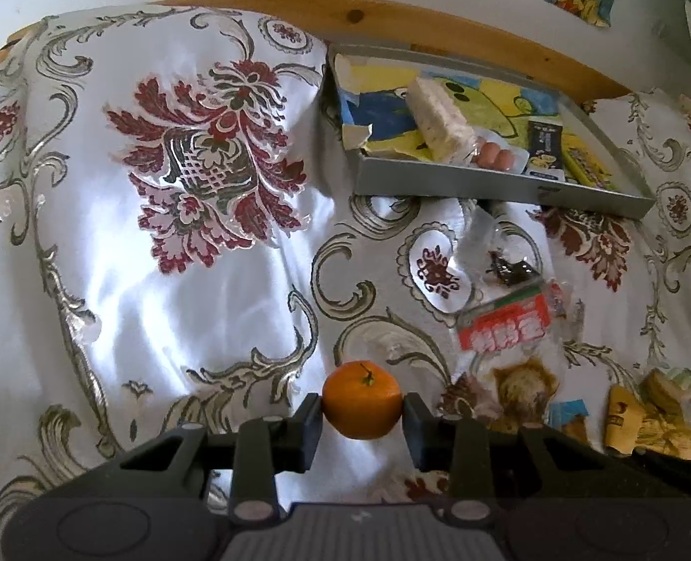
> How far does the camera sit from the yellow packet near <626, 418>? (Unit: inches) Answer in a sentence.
Measured from the camera, the yellow packet near <626, 418> is 7.8 in away.
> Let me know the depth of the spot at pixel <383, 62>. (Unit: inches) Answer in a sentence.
Seen from the camera, the spot at pixel <383, 62> lies at a depth of 16.0 in.
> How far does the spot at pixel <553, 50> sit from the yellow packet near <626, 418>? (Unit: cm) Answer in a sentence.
Measured in 3D, the distance from the yellow packet near <626, 418> to the spot at pixel <553, 50> is 50.8 cm.
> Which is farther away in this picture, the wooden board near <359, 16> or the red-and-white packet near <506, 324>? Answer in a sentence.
Between the wooden board near <359, 16> and the red-and-white packet near <506, 324>, the more distant from the lens is the wooden board.
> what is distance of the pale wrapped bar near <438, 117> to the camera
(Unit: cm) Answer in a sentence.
From the lens, the pale wrapped bar near <438, 117> is about 27.4 cm away.
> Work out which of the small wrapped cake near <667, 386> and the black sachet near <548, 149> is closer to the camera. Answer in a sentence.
Out of the small wrapped cake near <667, 386> and the black sachet near <548, 149>, closest to the camera is the small wrapped cake.
